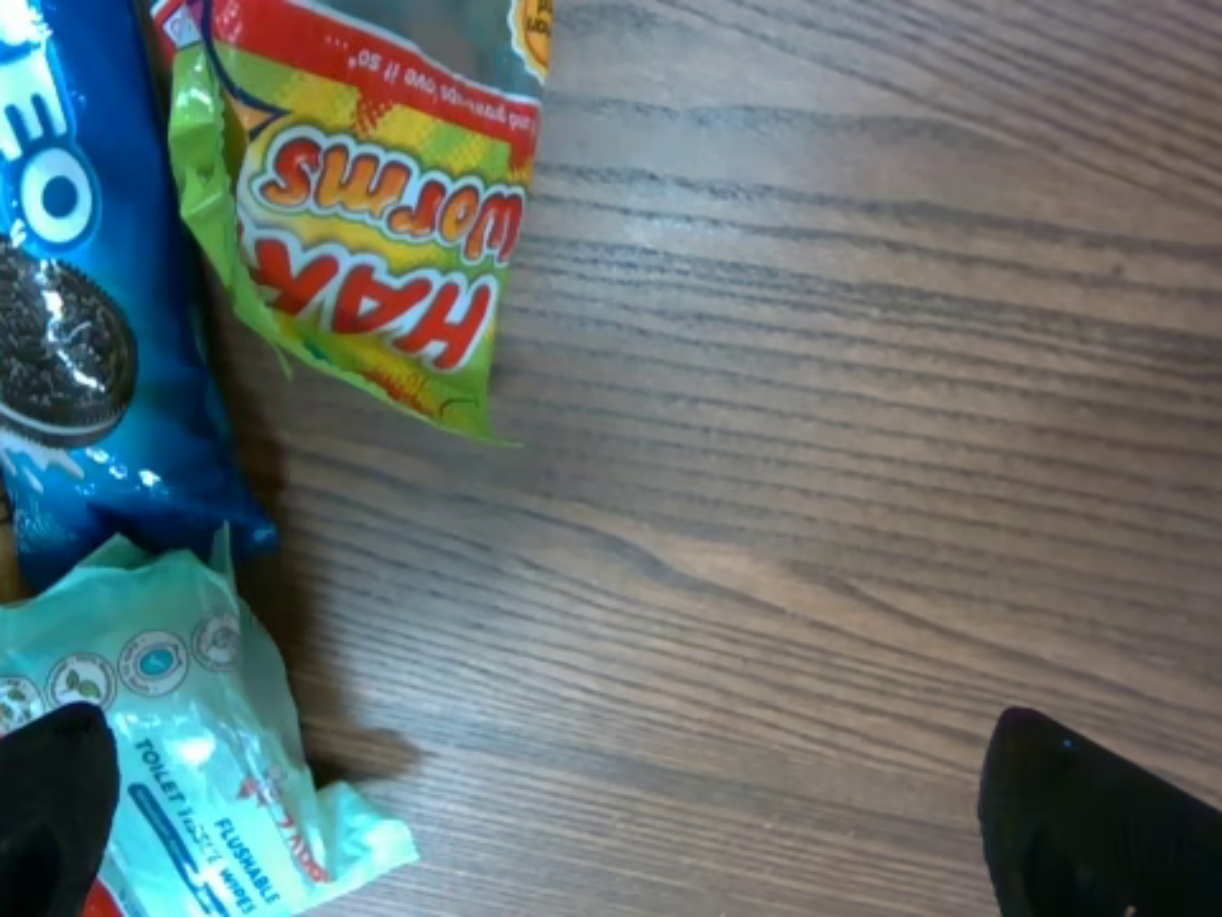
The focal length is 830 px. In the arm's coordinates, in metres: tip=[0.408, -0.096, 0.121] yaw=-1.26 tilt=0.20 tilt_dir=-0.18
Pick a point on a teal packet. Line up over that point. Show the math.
Teal packet: pixel (141, 640)
Going straight down, the gripper lands at: (489, 454)
Gap right in the picture ≈ -0.076 m
Gap up in the picture ≈ -0.028 m
Picture right, in the arm's axes = (cos(yaw), sin(yaw)) = (cos(-1.26), sin(-1.26)) = (0.306, -0.952)
Picture up, in the arm's axes = (-sin(yaw), cos(yaw)) = (0.952, 0.306)
Move = gap right * picture right + gap up * picture up = -0.076 * (0.306, -0.952) + (-0.028) * (0.952, 0.306) = (-0.050, 0.064) m
Goal = tip + move = (0.408, -0.096) + (-0.050, 0.064) = (0.358, -0.032) m
Length of the move = sqrt((-0.050)^2 + 0.064^2) = 0.081 m
Lined up to begin with (within 0.02 m)? 0.081 >= 0.02, so no
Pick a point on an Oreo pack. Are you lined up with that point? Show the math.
Oreo pack: pixel (21, 72)
Going straight down, the gripper lands at: (489, 454)
Gap right in the picture ≈ -0.088 m
Gap up in the picture ≈ 0.085 m
Picture right, in the arm's axes = (cos(yaw), sin(yaw)) = (cos(-1.26), sin(-1.26)) = (0.306, -0.952)
Picture up, in the arm's axes = (-sin(yaw), cos(yaw)) = (0.952, 0.306)
Move = gap right * picture right + gap up * picture up = -0.088 * (0.306, -0.952) + 0.085 * (0.952, 0.306) = (0.054, 0.110) m
Goal = tip + move = (0.408, -0.096) + (0.054, 0.110) = (0.462, 0.014) m
Length of the move = sqrt(0.054^2 + 0.110^2) = 0.123 m
Lined up (within 0.02 m)? 0.123 >= 0.02, so no
